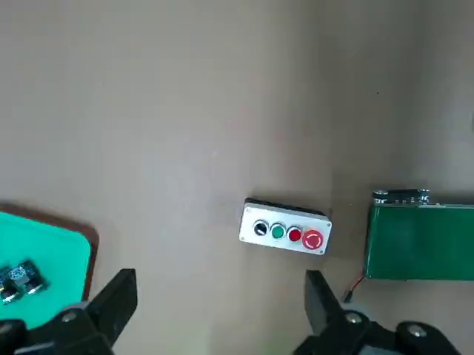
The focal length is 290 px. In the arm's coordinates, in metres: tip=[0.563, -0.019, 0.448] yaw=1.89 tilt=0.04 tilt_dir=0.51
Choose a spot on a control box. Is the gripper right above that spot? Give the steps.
Control box: pixel (270, 225)
Going straight down, the gripper lands at: (236, 169)
Offset right in the image ≈ 0.066 m
Offset up in the image ≈ -0.099 m
Image right, in the arm's axes = (cos(yaw), sin(yaw)) = (cos(1.89), sin(1.89)) = (-0.314, 0.949)
Image up, in the arm's axes = (-sin(yaw), cos(yaw)) = (-0.949, -0.314)
Move = offset right × image right + offset up × image up = 0.066 × (-0.314, 0.949) + (-0.099) × (-0.949, -0.314) = (0.073, 0.094) m
Target = tip + move = (0.563, -0.019) + (0.073, 0.094) = (0.636, 0.075) m
Distance to move = √(0.073² + 0.094²) = 0.119 m
Lined up (within 0.02 m)? 0.119 ≥ 0.02, so no
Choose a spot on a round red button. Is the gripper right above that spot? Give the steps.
Round red button: pixel (313, 238)
Going straight down, the gripper lands at: (236, 169)
Offset right in the image ≈ 0.145 m
Offset up in the image ≈ -0.119 m
Image right, in the arm's axes = (cos(yaw), sin(yaw)) = (cos(1.89), sin(1.89)) = (-0.314, 0.949)
Image up, in the arm's axes = (-sin(yaw), cos(yaw)) = (-0.949, -0.314)
Move = offset right × image right + offset up × image up = 0.145 × (-0.314, 0.949) + (-0.119) × (-0.949, -0.314) = (0.067, 0.175) m
Target = tip + move = (0.563, -0.019) + (0.067, 0.175) = (0.630, 0.156) m
Distance to move = √(0.067² + 0.175²) = 0.187 m
Lined up (within 0.02 m)? 0.187 ≥ 0.02, so no
